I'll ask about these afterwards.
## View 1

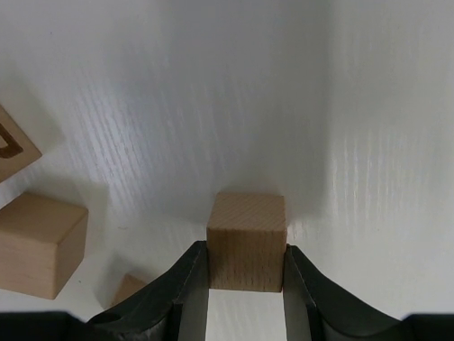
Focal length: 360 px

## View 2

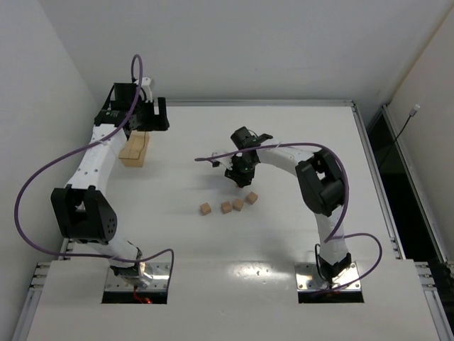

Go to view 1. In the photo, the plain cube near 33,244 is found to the left of the gripper.
